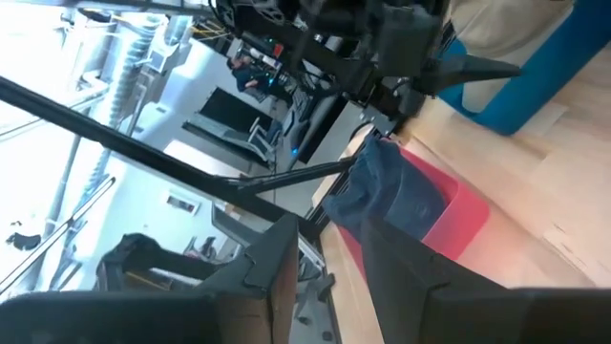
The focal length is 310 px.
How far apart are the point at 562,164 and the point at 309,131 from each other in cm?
79.9

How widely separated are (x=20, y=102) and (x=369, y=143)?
0.67 metres

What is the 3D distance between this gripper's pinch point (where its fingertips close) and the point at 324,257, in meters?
0.64

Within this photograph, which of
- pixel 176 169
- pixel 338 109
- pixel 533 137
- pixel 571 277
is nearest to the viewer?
pixel 571 277

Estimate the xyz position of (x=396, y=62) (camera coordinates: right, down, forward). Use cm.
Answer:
(7.7, -9.1, 25.1)

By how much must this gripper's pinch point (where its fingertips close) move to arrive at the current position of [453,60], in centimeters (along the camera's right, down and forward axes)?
(14.0, -13.1, 19.5)

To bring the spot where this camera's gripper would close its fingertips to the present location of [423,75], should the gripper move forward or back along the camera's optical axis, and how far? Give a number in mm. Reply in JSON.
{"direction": "forward", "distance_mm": 185}

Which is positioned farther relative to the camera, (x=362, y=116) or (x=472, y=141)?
(x=362, y=116)

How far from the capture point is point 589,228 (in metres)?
0.29

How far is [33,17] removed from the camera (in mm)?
2941

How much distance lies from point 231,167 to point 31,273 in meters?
2.87

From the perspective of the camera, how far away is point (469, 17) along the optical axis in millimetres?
421

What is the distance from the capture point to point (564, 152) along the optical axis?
336mm

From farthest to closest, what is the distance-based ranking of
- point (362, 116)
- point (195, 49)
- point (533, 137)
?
point (195, 49) > point (362, 116) > point (533, 137)

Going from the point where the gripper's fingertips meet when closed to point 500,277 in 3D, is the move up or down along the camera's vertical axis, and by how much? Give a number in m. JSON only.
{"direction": "down", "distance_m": 0.095}

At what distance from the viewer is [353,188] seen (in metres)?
0.50

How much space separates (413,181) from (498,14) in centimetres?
22.6

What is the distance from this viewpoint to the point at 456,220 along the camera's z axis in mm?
369

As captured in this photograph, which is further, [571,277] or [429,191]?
[429,191]

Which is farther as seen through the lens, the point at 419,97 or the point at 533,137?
the point at 533,137

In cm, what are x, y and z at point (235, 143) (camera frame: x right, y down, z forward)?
(-98.6, -44.3, 453.6)

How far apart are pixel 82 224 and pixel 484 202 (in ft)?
17.76

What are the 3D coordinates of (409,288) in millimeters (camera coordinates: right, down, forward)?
(24, 26, 70)

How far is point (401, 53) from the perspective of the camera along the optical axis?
0.809 ft

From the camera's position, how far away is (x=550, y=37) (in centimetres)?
33.8

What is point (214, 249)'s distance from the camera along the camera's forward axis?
199.80 inches

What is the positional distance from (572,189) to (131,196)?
5479 mm
